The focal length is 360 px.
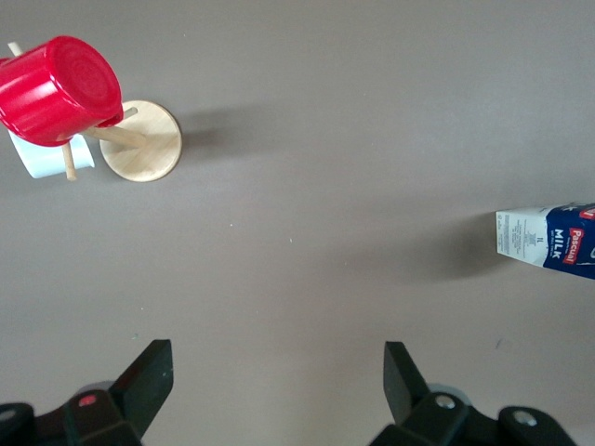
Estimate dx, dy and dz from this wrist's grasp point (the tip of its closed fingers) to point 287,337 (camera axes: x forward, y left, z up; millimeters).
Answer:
(449, 11, -127)

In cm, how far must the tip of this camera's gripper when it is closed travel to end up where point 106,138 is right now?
40.8

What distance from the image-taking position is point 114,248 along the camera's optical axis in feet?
1.932

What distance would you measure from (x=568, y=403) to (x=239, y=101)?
77.5 centimetres

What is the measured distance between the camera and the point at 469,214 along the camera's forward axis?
0.594m

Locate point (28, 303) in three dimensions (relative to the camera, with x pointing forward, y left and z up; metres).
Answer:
(0.596, 0.454, -0.128)

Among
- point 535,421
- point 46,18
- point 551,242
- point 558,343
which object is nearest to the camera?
point 535,421

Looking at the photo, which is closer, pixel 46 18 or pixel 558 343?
pixel 46 18

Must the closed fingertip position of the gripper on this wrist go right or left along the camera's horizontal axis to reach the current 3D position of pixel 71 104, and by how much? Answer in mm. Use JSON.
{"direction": "left", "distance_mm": 165}

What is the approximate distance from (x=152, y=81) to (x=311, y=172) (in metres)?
0.286

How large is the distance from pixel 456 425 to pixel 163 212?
560 mm

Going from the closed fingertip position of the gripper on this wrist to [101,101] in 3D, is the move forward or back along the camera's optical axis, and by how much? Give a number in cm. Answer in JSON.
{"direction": "forward", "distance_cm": 13.0}

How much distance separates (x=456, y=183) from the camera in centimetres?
58.7

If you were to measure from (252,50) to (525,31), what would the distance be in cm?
43.0

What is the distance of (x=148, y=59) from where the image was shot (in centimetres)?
55.4

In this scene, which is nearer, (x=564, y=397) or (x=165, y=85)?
(x=165, y=85)

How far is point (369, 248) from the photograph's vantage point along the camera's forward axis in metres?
0.597

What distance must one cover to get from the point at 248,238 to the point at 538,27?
56.7 centimetres

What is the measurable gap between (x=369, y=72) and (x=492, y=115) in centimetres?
21.1

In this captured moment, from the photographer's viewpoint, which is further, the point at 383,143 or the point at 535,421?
the point at 383,143

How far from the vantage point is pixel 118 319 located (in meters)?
0.603

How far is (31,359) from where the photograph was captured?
60.8cm

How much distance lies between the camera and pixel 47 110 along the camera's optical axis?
0.902 ft

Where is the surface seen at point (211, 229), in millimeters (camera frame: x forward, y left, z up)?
(588, 145, -3)

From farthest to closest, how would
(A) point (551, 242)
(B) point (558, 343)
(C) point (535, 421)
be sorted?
(B) point (558, 343) → (A) point (551, 242) → (C) point (535, 421)

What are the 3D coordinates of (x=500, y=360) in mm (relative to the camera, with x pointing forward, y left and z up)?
(627, -351, -234)

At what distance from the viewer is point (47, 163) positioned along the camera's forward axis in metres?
0.417
